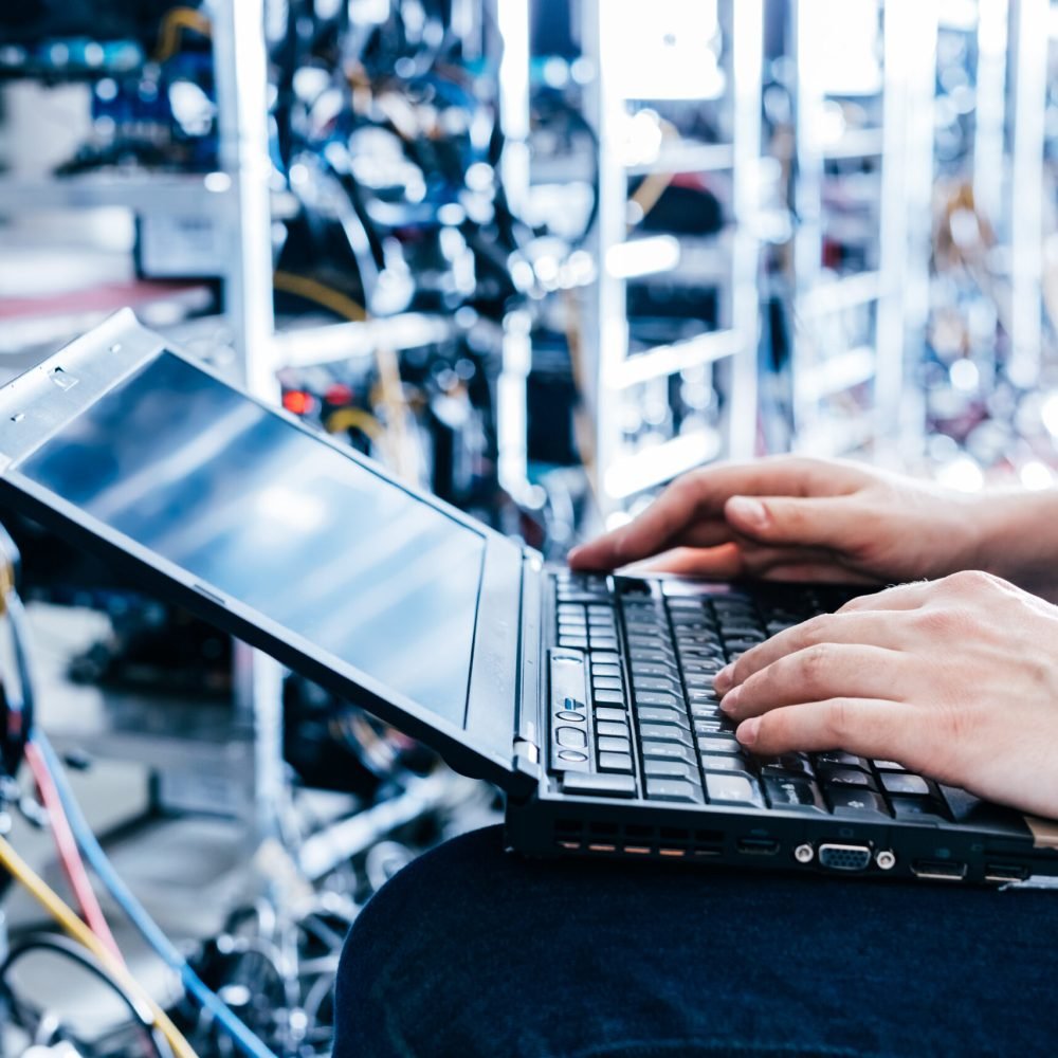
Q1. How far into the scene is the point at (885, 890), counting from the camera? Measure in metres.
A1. 0.684 metres

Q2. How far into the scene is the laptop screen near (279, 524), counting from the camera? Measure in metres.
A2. 0.808 metres

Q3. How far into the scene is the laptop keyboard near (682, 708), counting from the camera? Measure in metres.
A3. 0.774 metres

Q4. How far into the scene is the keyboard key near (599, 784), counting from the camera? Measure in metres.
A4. 0.690 metres

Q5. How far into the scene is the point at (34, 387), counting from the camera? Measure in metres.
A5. 0.769 metres

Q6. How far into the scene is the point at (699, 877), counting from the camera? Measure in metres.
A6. 0.690 metres

